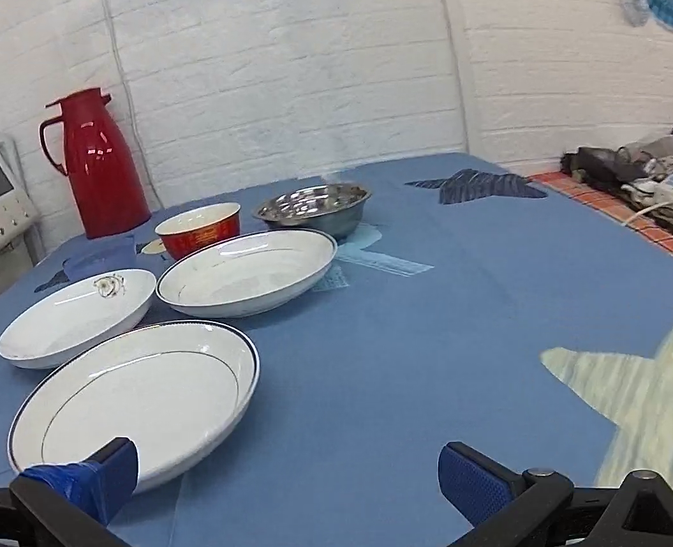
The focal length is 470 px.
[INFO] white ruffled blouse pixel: no white ruffled blouse in view
[INFO] closest between the point at x=577, y=484 and the flowered plate: the point at x=577, y=484
[INFO] the point at x=129, y=316/the point at x=27, y=435 closer to camera: the point at x=27, y=435
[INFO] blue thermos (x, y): blue thermos not found
[INFO] the point at x=74, y=13 depth: 31 in
[INFO] pixel of the red thermos: x=99, y=163
